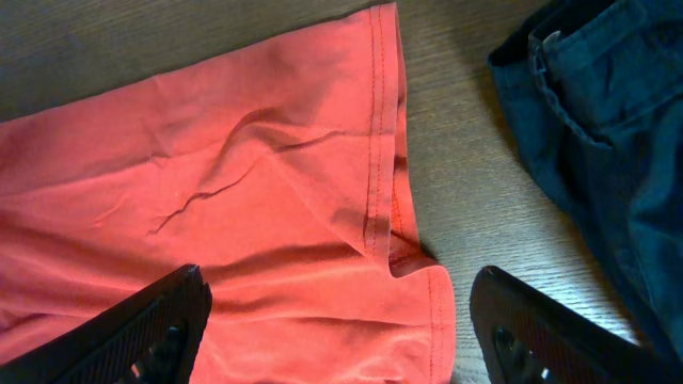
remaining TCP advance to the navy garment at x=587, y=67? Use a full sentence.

The approach-axis offset between the TCP and the navy garment at x=587, y=67 is 5.1 centimeters.

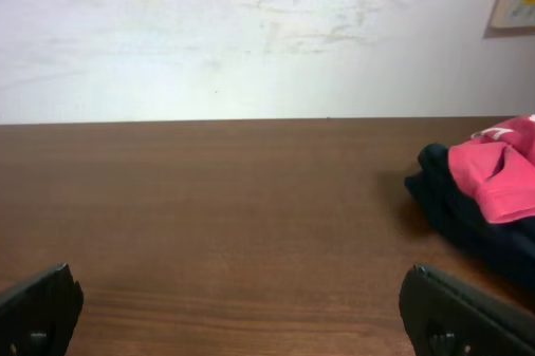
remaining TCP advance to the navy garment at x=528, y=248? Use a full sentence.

The approach-axis offset between the TCP and the navy garment at x=528, y=248 is 15.3 centimeters.

